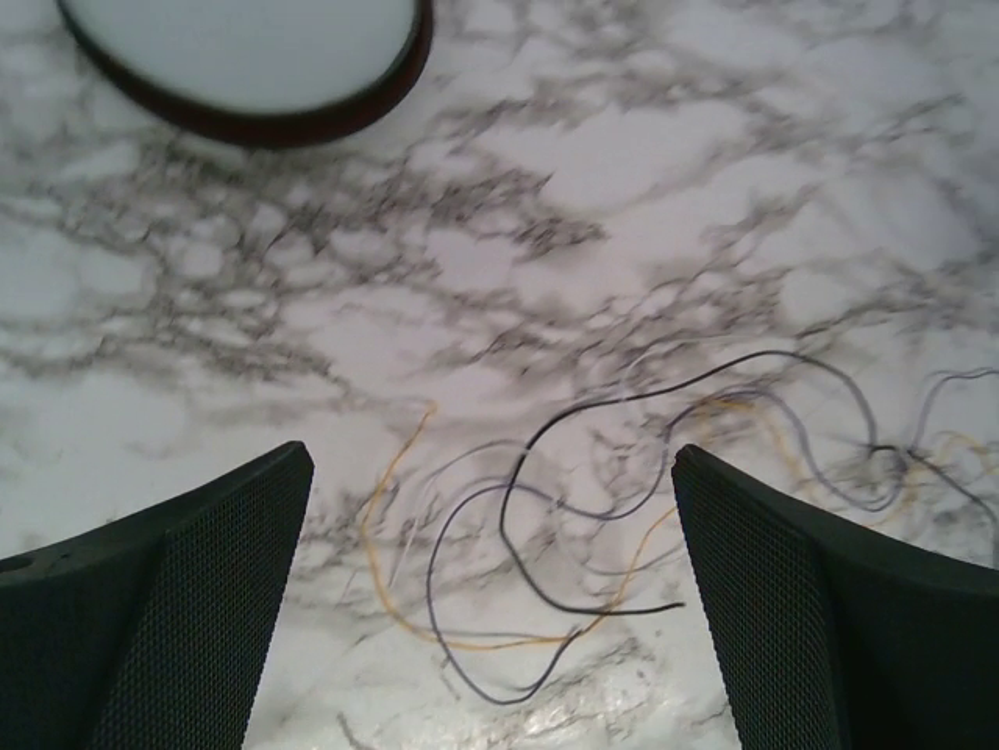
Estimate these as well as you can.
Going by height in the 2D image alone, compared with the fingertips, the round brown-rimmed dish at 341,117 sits higher.
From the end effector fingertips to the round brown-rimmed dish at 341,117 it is 27 cm.
